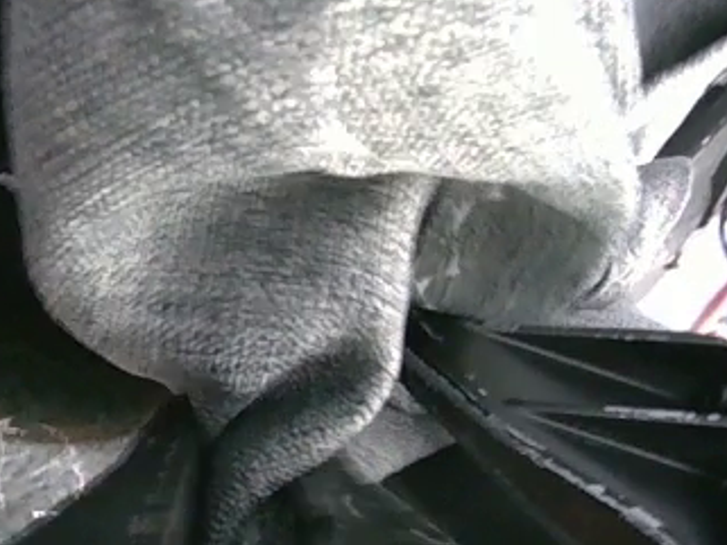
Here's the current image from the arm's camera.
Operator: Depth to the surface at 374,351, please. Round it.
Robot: 11 cm.
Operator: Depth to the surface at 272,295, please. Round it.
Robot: 11 cm.
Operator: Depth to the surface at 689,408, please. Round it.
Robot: 18 cm.
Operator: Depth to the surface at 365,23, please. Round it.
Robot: 9 cm.
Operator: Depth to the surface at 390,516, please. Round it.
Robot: 9 cm.
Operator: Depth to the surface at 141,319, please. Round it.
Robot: 11 cm.
